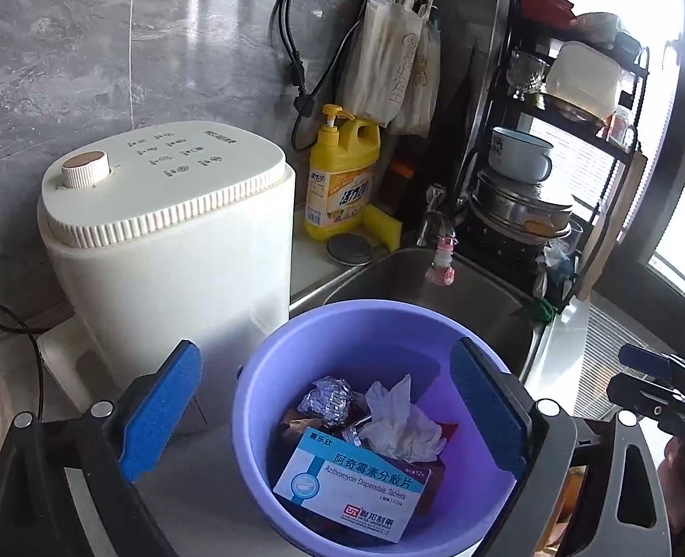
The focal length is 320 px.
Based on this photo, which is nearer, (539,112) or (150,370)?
(150,370)

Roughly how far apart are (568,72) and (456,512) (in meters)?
0.607

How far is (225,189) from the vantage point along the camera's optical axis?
6.88 inches

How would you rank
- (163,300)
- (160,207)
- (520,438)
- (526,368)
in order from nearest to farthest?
(520,438)
(160,207)
(163,300)
(526,368)

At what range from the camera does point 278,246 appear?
244 millimetres

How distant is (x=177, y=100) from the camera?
1.002ft

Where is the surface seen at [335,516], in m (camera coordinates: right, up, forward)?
(-0.002, -0.174, 0.187)

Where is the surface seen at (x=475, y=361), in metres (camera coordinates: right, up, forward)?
(0.044, -0.028, 0.098)

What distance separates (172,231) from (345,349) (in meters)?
0.171

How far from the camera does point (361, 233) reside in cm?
61.3

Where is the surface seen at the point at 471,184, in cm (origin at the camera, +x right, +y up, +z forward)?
(28.2, 19.8, 63.9)

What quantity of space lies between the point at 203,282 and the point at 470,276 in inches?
21.04

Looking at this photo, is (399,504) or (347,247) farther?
(347,247)

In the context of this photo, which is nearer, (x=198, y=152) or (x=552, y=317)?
(x=198, y=152)

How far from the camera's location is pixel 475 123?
1.872 ft

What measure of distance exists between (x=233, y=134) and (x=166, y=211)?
138mm

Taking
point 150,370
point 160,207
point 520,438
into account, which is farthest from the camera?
point 150,370

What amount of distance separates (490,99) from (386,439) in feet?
1.868

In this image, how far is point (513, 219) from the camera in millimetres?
528

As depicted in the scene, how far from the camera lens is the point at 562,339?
47.6 cm

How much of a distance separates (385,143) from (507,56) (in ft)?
1.041

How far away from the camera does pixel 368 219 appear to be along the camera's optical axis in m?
0.608

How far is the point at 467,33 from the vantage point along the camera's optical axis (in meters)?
0.480
